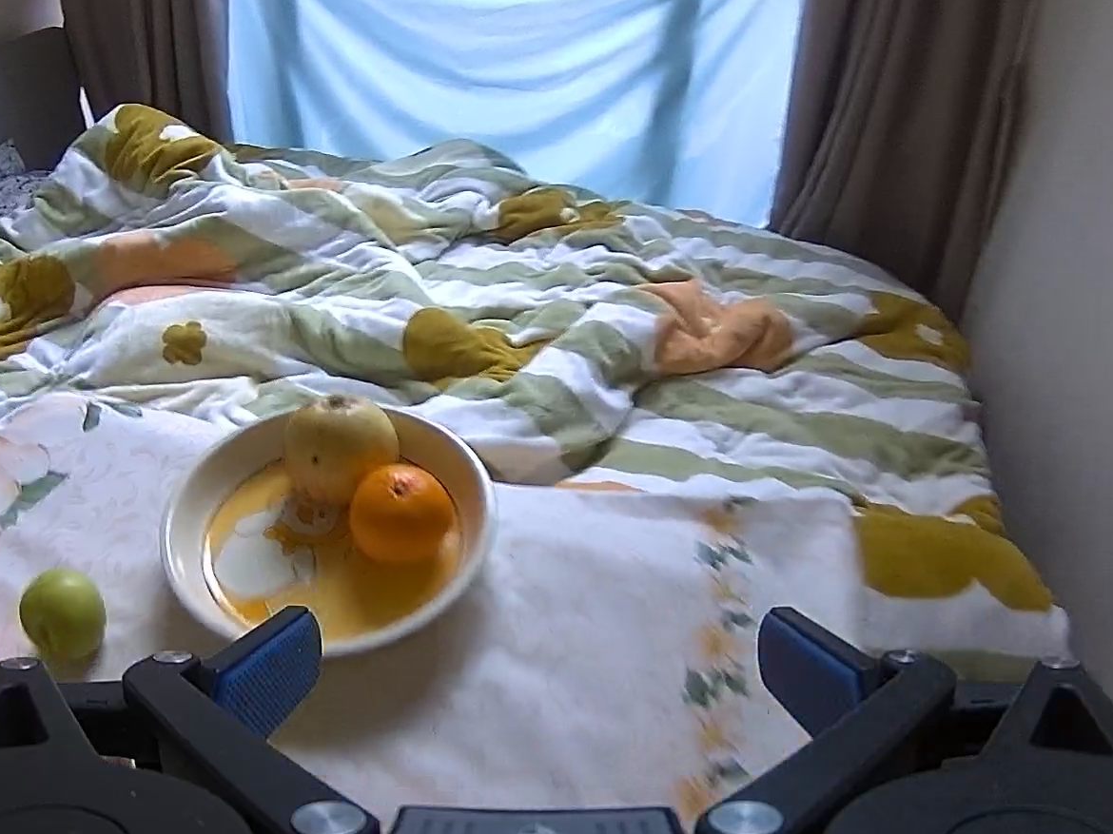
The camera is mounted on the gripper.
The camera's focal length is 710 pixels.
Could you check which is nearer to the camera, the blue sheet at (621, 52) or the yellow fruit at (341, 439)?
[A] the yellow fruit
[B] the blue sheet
A

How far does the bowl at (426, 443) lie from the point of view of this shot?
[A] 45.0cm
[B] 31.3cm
A

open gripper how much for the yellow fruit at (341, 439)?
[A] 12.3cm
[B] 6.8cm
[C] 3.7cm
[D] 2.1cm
B

